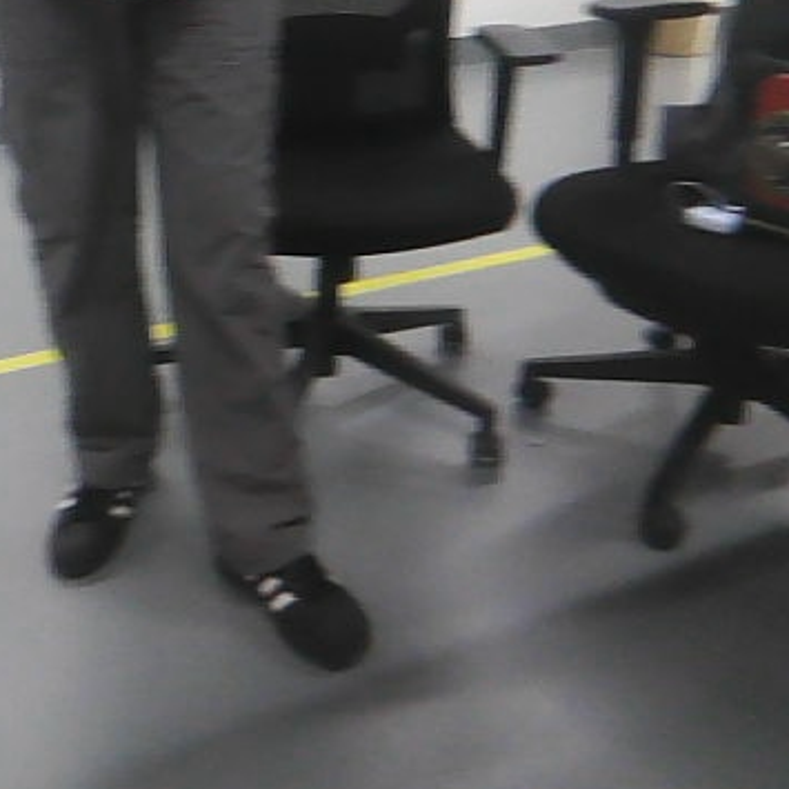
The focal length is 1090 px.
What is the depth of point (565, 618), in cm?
139.8
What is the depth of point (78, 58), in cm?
128.7
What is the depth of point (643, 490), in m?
1.671
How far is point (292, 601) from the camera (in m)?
1.414
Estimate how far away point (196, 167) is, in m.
1.310
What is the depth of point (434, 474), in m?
1.706
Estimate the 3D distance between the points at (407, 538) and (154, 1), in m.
0.804
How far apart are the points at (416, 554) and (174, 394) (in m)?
0.407
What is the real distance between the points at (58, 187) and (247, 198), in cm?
24.4
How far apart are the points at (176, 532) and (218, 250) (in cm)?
48.4
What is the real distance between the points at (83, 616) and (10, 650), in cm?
10.9
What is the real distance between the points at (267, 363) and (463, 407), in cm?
57.3
